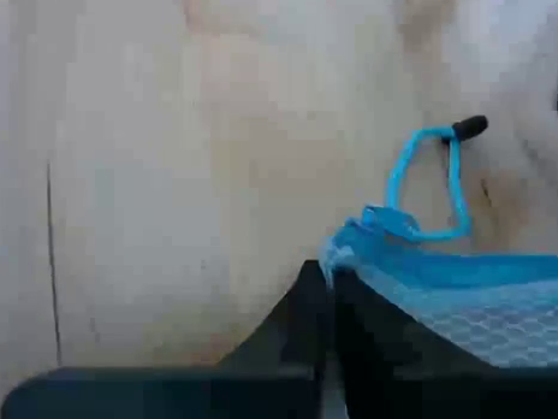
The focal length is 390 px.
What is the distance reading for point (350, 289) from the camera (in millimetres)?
89

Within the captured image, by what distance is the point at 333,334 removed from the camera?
9.2 cm

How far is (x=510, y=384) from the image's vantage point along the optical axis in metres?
0.034

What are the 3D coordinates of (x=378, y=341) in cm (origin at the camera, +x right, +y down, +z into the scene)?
(1.7, 2.2, 6.5)

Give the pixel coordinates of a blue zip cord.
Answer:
(431, 176)

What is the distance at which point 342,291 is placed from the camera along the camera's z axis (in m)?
0.089

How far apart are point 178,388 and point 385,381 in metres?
0.039

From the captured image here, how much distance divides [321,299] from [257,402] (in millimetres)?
51

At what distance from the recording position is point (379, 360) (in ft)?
0.207

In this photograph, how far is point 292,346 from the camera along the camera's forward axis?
0.063 meters

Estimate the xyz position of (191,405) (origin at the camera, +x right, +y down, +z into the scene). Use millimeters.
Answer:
(-8, 18, 35)

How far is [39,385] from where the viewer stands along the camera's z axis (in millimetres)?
35

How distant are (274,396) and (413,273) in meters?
0.108

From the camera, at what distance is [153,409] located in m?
0.035
